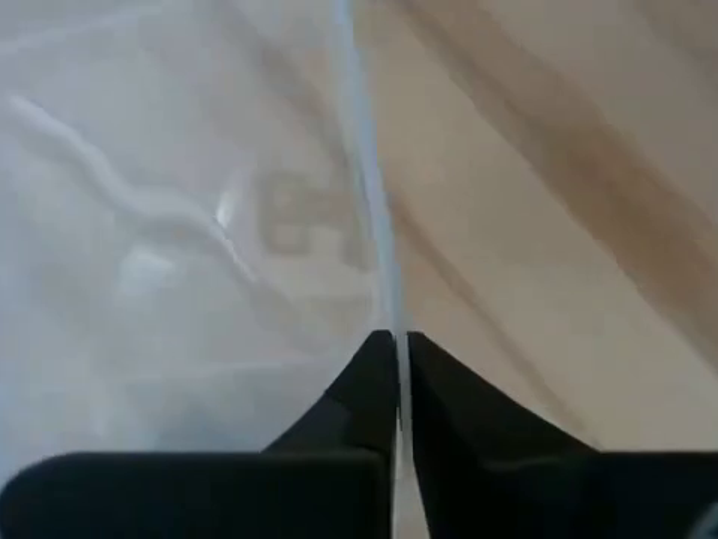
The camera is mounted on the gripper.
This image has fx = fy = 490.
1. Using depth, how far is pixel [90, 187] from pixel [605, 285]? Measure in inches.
~8.7 inches
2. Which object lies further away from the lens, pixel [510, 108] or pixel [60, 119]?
Pixel [60, 119]
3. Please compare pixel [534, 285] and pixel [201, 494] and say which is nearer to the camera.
Pixel [201, 494]
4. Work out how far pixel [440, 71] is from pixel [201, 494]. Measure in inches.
~6.1 inches
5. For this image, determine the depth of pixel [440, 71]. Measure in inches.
~6.3 inches
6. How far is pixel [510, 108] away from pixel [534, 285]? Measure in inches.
~2.3 inches
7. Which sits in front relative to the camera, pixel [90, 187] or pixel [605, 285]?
Pixel [605, 285]
